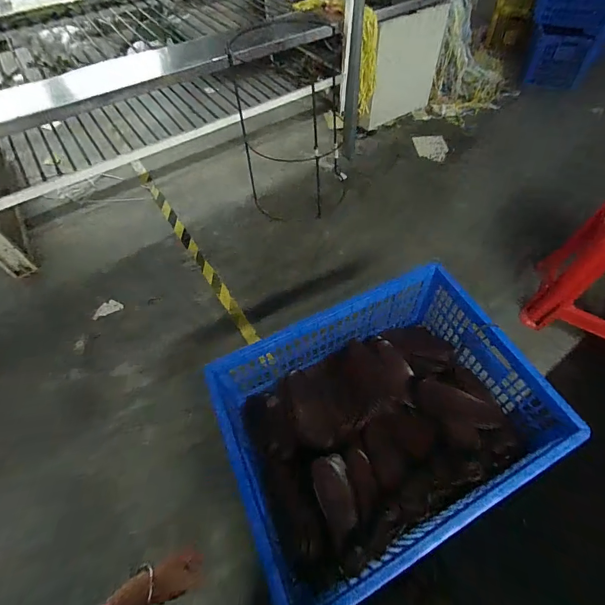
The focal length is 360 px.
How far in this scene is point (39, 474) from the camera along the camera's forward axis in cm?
145.0

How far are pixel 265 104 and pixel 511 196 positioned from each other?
151.6 centimetres

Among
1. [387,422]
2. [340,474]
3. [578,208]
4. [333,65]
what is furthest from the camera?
[333,65]

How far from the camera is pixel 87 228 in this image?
1991 mm

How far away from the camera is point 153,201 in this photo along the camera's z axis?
2.111 metres

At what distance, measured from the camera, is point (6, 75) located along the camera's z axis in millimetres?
1781

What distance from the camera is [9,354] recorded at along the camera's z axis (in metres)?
1.889

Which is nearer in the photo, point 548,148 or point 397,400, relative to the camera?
point 397,400

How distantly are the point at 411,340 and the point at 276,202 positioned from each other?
1.153 metres

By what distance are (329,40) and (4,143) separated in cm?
163.9

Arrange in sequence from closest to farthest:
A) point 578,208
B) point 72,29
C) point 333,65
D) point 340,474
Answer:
point 340,474
point 578,208
point 333,65
point 72,29

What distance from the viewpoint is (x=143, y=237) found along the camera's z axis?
2108mm

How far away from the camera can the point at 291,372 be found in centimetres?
125.0

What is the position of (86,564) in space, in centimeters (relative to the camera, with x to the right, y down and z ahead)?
(-74.5, 90.3, 141.3)

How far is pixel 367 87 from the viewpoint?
1846 mm

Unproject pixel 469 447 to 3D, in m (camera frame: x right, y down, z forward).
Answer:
(0.516, 0.433, 1.117)

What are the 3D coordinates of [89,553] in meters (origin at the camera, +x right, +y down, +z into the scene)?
(-0.745, 0.877, 1.426)

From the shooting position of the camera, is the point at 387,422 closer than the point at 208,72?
Yes

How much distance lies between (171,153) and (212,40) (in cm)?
69.4

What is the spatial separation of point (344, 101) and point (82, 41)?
1551 millimetres

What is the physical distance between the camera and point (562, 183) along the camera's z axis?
1631 mm

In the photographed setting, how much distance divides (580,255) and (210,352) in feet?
5.171

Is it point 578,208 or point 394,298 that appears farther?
point 578,208
